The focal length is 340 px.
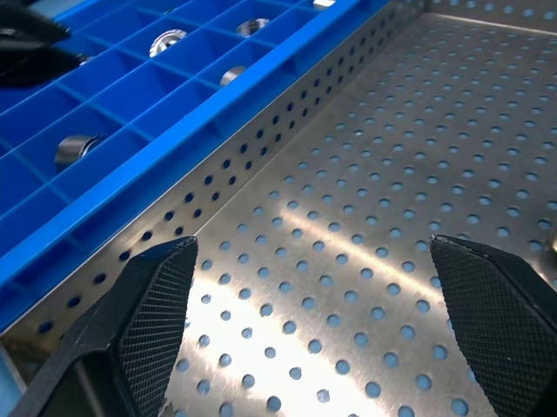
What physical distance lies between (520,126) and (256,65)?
7.44 inches

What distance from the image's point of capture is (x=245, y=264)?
7.94 inches

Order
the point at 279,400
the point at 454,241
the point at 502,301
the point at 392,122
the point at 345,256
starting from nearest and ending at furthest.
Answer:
the point at 502,301 < the point at 454,241 < the point at 279,400 < the point at 345,256 < the point at 392,122

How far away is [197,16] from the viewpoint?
35.1 centimetres

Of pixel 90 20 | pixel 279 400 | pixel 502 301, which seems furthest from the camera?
pixel 90 20

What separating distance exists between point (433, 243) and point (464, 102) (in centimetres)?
21.1

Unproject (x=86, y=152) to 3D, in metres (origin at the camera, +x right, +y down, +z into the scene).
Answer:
(-0.121, -0.036, 0.221)

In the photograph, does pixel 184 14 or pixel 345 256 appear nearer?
pixel 345 256

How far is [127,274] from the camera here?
0.236ft

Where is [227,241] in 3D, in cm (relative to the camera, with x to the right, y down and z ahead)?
(-2.8, 2.1, 21.3)

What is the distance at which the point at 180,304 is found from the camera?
86 mm

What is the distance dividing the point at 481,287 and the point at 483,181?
167 mm

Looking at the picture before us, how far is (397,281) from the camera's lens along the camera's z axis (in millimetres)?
183

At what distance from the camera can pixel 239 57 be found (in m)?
0.274

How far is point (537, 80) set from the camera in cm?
26.5

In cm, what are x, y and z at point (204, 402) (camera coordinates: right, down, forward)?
(-3.2, 9.2, 16.0)

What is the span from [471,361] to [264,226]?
0.148 metres

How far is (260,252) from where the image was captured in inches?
8.08

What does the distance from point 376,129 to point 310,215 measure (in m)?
0.090

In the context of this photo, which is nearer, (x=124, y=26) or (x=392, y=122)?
(x=392, y=122)

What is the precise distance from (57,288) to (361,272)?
6.00 inches

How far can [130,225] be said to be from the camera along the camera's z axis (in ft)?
0.574
